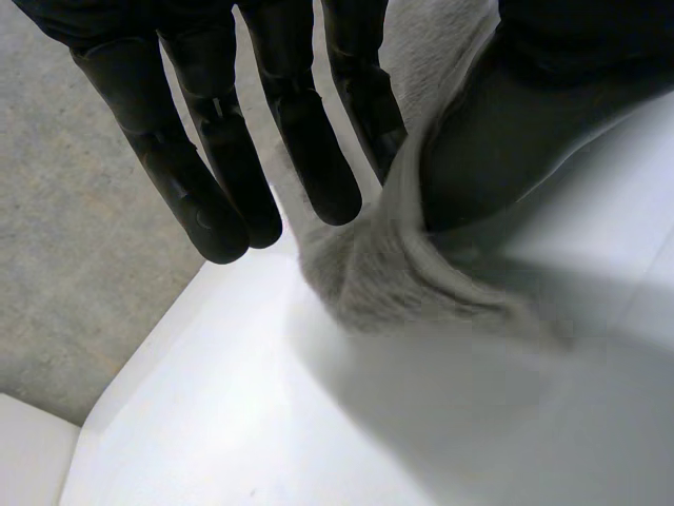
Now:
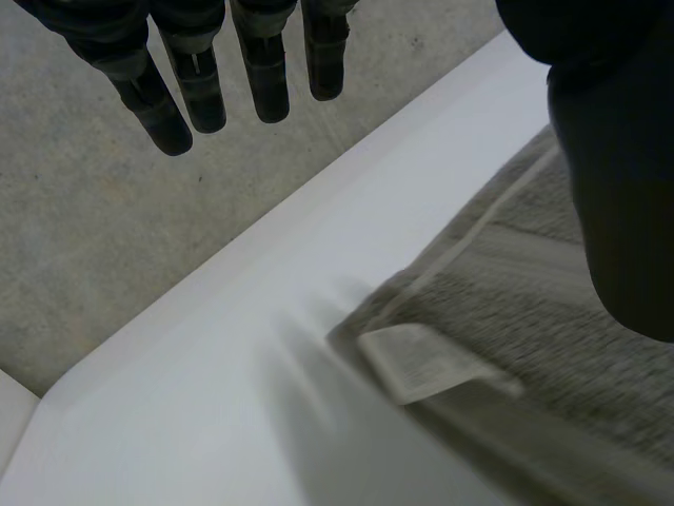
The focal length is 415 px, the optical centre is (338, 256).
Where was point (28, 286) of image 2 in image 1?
[40, 319]
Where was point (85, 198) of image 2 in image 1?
[73, 217]
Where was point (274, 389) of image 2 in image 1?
[301, 355]
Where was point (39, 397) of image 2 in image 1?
[79, 426]
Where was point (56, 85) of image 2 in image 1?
[11, 106]
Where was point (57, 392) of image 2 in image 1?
[94, 417]
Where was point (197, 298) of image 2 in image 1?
[209, 292]
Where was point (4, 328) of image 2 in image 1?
[27, 366]
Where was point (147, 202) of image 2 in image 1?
[137, 208]
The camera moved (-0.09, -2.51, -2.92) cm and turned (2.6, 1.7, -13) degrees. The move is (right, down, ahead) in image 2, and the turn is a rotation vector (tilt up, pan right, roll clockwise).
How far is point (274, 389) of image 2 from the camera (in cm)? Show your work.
Same point in image 1: (301, 355)
Lens distortion: small
Corrected for the turn = (301, 355) rotated by (-2.6, -1.7, 13) degrees = (264, 363)
Disparity in y = 363 - 389 = -26 px
Pixels from centre = 363 - 256 = 107 px
Depth = (focal length * move down - pixels from centre * move ahead) / disparity = (415 * (-2.51) - 107 * (-2.92)) / (-26) = (-1041.65 - (-312.44)) / (-26) = -729.21 / (-26) = 28.0 cm
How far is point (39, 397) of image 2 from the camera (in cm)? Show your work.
Same point in image 1: (79, 426)
Lens distortion: small
Corrected for the turn = (79, 426) rotated by (-2.6, -1.7, 13) degrees = (22, 385)
Disparity in x = 22 - 39 = -17 px
Pixels from centre = 22 - 338 = -316 px
Depth = (focal length * move right - pixels from centre * move ahead) / disparity = (415 * (-0.09) - (-316) * (-2.92)) / (-17) = (-37.35 - 922.72) / (-17) = -960.07 / (-17) = 56.5 cm
